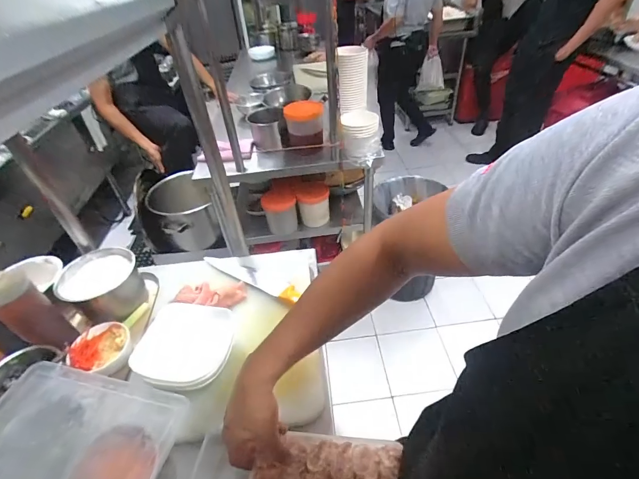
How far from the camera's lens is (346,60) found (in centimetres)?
112.8

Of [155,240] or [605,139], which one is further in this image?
[155,240]

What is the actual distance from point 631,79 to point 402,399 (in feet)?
6.199

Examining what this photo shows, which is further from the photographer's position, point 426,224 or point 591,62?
point 591,62

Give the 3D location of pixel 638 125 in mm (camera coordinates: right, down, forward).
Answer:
(169, -61, 176)

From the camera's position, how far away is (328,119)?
1138 mm

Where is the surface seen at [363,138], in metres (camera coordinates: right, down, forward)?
(0.148, -0.339, 1.115)

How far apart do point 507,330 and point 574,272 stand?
62 millimetres

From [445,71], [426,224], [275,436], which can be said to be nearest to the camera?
[426,224]

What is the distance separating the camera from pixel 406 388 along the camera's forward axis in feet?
4.612

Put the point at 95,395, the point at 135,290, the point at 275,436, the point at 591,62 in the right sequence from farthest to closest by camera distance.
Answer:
1. the point at 591,62
2. the point at 135,290
3. the point at 95,395
4. the point at 275,436

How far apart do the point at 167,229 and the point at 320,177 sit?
2.140ft

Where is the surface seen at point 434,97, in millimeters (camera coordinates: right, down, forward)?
(873, -1075, 2513)

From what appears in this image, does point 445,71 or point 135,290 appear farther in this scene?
point 445,71

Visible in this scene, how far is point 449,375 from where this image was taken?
1417mm

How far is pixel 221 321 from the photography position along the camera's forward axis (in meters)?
0.626

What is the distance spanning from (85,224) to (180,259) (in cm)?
123.9

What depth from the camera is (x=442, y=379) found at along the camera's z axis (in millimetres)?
1415

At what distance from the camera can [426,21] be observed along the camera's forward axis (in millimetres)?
2053

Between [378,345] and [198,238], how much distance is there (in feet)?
3.043

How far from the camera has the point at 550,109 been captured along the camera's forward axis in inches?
75.54

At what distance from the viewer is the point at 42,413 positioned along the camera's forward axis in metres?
0.484

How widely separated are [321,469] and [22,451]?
1.325 feet
